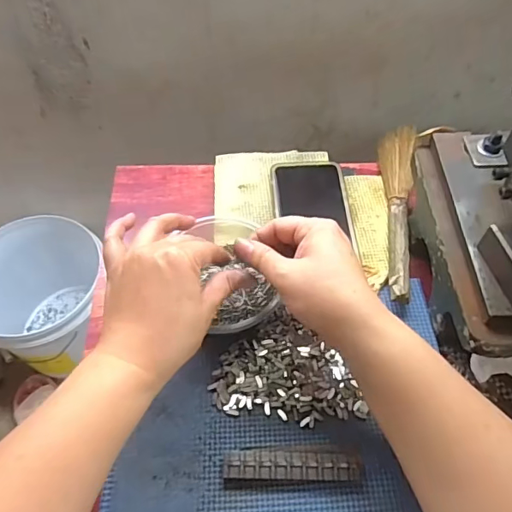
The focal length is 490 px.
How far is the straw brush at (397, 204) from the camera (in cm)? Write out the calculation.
Edge pixels: (402, 126), (392, 300)
Actual size across the view ≈ 17.8 cm
Apparent size = √((402 - 392)² + (300 - 126)²) = 174 px
Distance = focal length · actual size / apparent size = 490 · 17.8 / 174 = 50.1 cm
